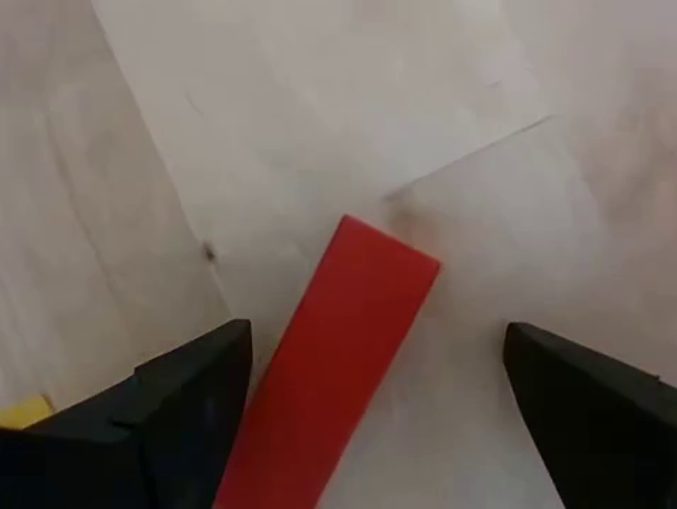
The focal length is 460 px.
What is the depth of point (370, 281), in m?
0.099
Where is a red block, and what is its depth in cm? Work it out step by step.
Position in the image: (373, 278)
Opposite edges: (274, 357), (368, 404)
Size in pixels = sqrt((368 - 274)**2 + (404 - 357)**2) = 105 px
True size ~ 2.3 cm
Distance = focal length * true size / size in pixels = 460 * 2.3 / 105 = 10.1 cm
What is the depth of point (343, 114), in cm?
11.5
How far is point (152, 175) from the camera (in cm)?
12.1
